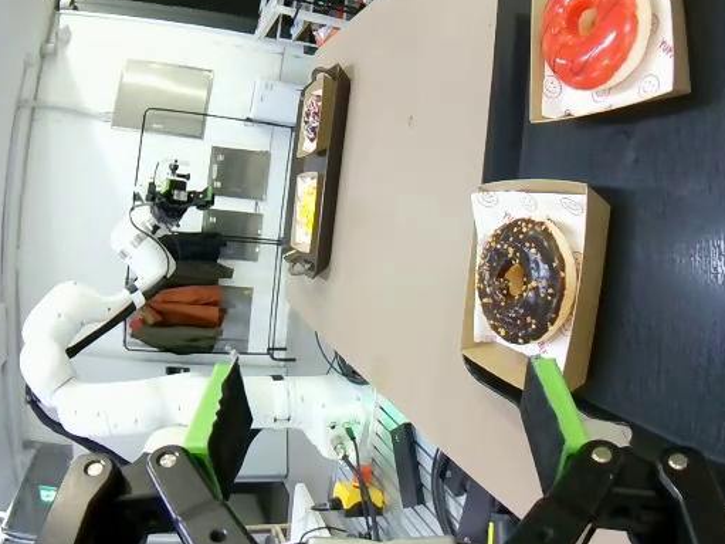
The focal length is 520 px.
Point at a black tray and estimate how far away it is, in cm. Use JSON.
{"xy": [707, 175], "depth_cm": 25.5}
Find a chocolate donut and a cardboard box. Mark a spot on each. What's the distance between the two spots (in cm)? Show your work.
Chocolate donut: pixel (528, 270), depth ≈ 35.7 cm
Cardboard box: pixel (508, 365), depth ≈ 38.5 cm
Offset across the image ≈ 7.7 cm
Depth offset = 38.5 − 35.7 = 2.8 cm
Distance = √(offset across the image² + depth offset²) = √(7.7² + 2.8²) = 8.2 cm
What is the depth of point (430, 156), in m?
0.586
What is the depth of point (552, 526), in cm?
6.9
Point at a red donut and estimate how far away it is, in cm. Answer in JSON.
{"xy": [596, 24], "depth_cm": 30.2}
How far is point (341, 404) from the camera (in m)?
1.021
